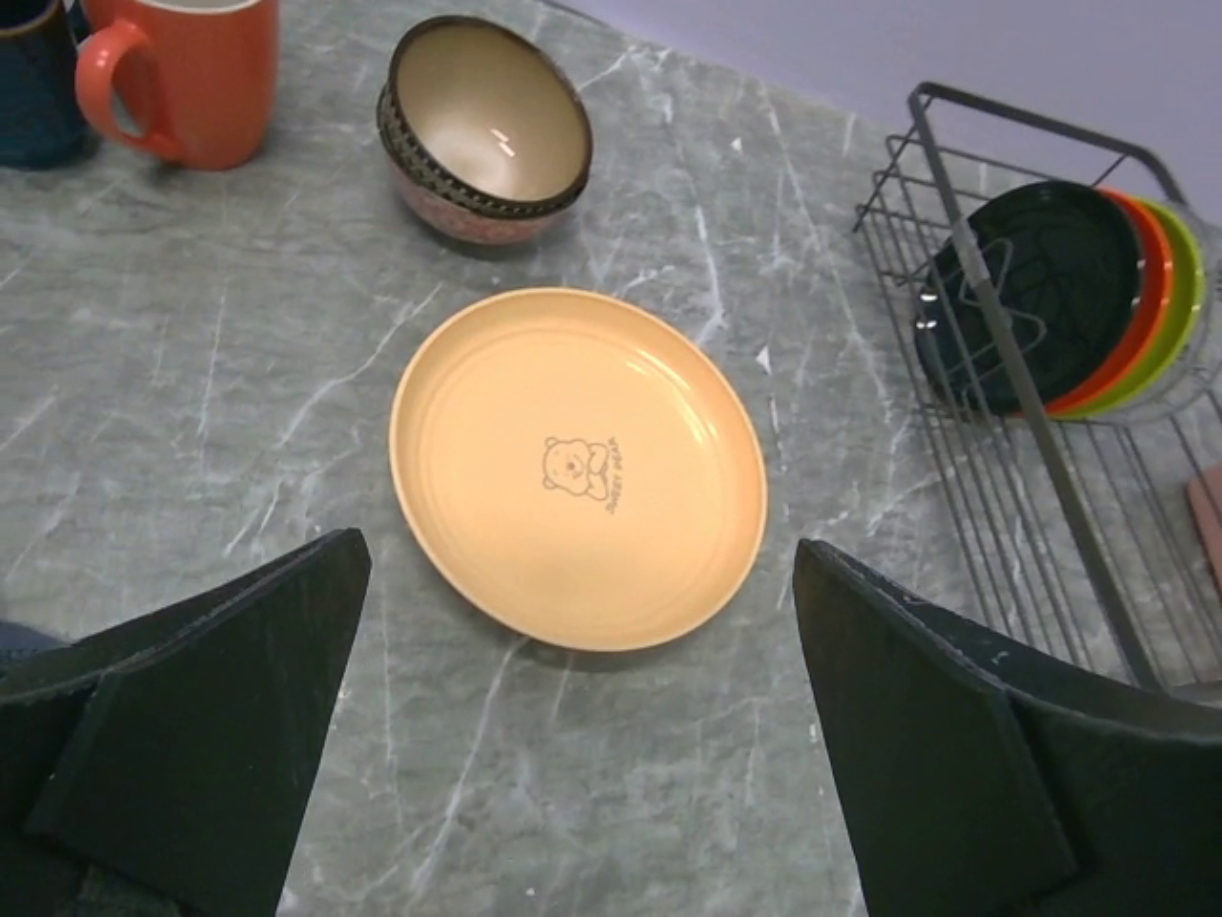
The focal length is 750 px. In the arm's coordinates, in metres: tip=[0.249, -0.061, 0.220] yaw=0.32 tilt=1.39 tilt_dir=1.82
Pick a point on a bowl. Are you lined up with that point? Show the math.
Bowl: pixel (489, 119)
Spot straight below the gripper: (416, 717)
Gap right in the image ≈ -0.011 m (measured in the arm's xy plane; from this camera angle, the point appears right of the landing spot)
Gap up in the image ≈ 0.323 m
Image right, in the arm's axes = (cos(yaw), sin(yaw)) = (cos(0.32), sin(0.32)) = (0.949, 0.315)
Image up, in the arm's axes = (-sin(yaw), cos(yaw)) = (-0.315, 0.949)
Move = gap right × image right + gap up × image up = -0.011 × (0.949, 0.315) + 0.323 × (-0.315, 0.949) = (-0.112, 0.303) m
Target = tip + move = (0.249, -0.061) + (-0.112, 0.303) = (0.137, 0.242) m
Length of the move = √((-0.112)² + 0.303²) = 0.323 m
Lined up (within 0.02 m)? 0.323 ≥ 0.02, so no
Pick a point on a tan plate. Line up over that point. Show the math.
Tan plate: pixel (579, 467)
Spot straight below the gripper: (416, 717)
Gap right in the image ≈ 0.067 m
Gap up in the image ≈ 0.132 m
Image right, in the arm's axes = (cos(yaw), sin(yaw)) = (cos(0.32), sin(0.32)) = (0.949, 0.315)
Image up, in the arm's axes = (-sin(yaw), cos(yaw)) = (-0.315, 0.949)
Move = gap right × image right + gap up × image up = 0.067 × (0.949, 0.315) + 0.132 × (-0.315, 0.949) = (0.022, 0.146) m
Target = tip + move = (0.249, -0.061) + (0.022, 0.146) = (0.271, 0.085) m
Length of the move = √(0.022² + 0.146²) = 0.148 m
Lined up already (within 0.02 m)? 0.148 ≥ 0.02, so no
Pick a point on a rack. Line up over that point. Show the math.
Rack: pixel (1089, 564)
Spot straight below the gripper: (416, 717)
Gap right in the image ≈ 0.296 m
Gap up in the image ≈ 0.078 m
Image right, in the arm's axes = (cos(yaw), sin(yaw)) = (cos(0.32), sin(0.32)) = (0.949, 0.315)
Image up, in the arm's axes = (-sin(yaw), cos(yaw)) = (-0.315, 0.949)
Move = gap right × image right + gap up × image up = 0.296 × (0.949, 0.315) + 0.078 × (-0.315, 0.949) = (0.256, 0.167) m
Target = tip + move = (0.249, -0.061) + (0.256, 0.167) = (0.505, 0.106) m
Length of the move = √(0.256² + 0.167²) = 0.306 m
Lined up already (within 0.02 m)? 0.306 ≥ 0.02, so no
